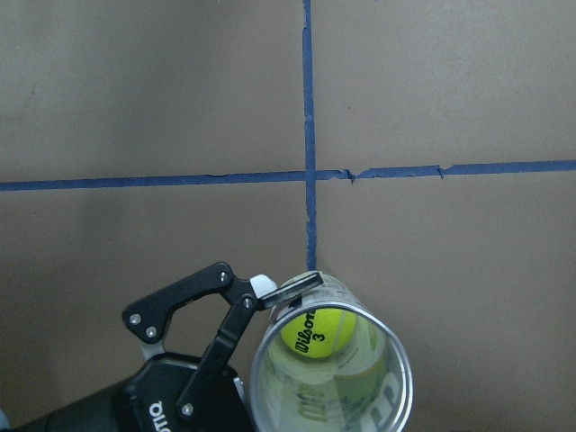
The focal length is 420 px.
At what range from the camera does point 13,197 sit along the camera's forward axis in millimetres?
468

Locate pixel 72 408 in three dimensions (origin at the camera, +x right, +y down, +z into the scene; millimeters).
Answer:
(-108, 97, 207)

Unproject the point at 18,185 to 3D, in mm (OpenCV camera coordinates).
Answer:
(-306, -33, 469)

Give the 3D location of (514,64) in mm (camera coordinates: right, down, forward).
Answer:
(221, -148, 407)

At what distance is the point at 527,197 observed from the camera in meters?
0.389

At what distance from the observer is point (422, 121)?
1.356 feet

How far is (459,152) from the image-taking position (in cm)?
40.4

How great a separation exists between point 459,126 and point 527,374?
0.236 m

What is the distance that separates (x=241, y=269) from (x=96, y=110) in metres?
0.247

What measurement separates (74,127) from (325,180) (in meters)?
0.290

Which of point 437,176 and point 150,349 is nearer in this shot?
point 150,349

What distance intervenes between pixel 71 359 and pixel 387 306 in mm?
328

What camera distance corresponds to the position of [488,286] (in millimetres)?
383

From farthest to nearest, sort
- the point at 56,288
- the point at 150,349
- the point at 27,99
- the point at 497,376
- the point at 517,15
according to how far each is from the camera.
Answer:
the point at 27,99, the point at 56,288, the point at 517,15, the point at 497,376, the point at 150,349

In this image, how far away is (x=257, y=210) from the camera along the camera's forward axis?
425 millimetres

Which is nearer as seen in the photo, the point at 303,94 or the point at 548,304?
the point at 548,304

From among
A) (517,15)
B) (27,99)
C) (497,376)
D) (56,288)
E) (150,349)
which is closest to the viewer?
(150,349)

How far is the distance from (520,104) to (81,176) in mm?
461

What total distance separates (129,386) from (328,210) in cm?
26.0

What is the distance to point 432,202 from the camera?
401 millimetres

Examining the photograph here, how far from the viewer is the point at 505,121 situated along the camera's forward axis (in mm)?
401

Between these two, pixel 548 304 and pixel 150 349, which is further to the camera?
pixel 548 304

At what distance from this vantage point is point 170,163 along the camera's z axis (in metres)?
0.447
